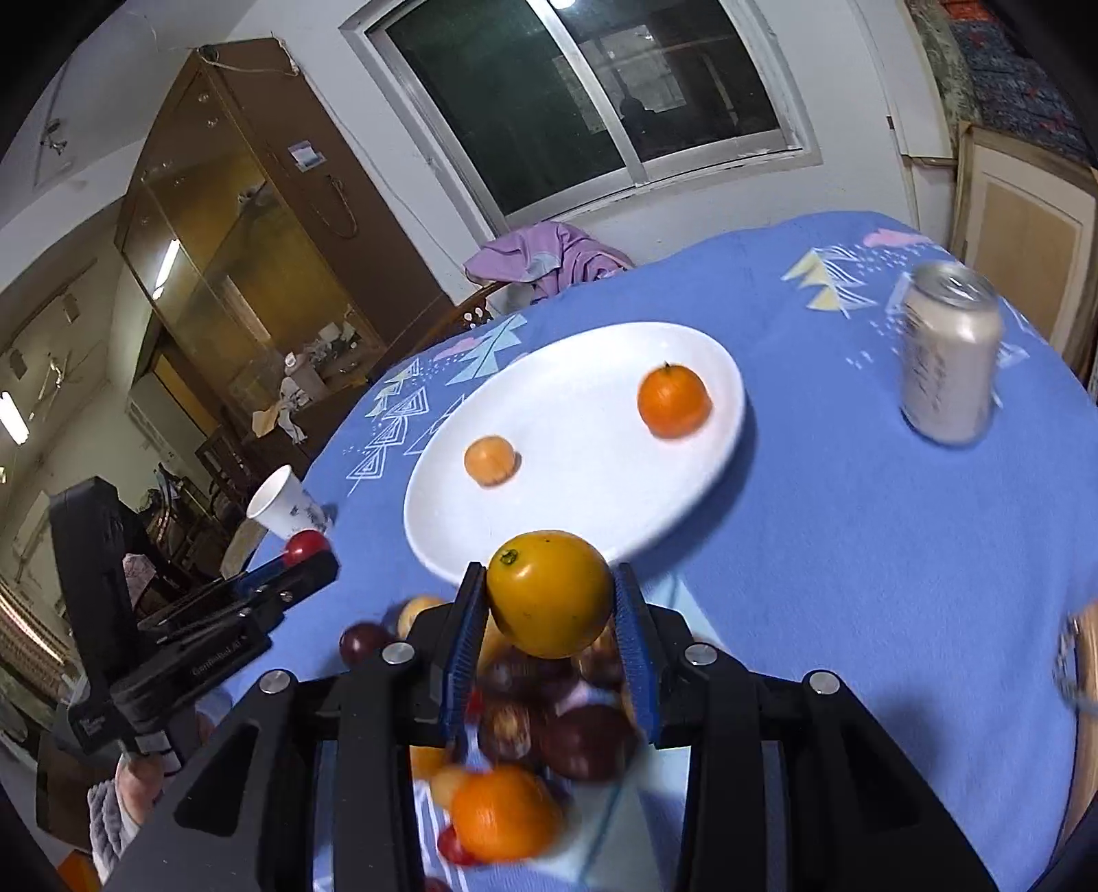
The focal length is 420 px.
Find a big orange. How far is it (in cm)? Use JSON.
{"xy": [672, 398], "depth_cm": 25.1}
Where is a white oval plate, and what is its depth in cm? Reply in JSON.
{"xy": [596, 478], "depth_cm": 28.2}
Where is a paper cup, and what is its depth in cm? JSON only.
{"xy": [280, 503], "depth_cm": 36.9}
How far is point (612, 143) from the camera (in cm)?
107.7
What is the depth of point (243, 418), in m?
1.707
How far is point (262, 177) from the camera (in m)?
0.792
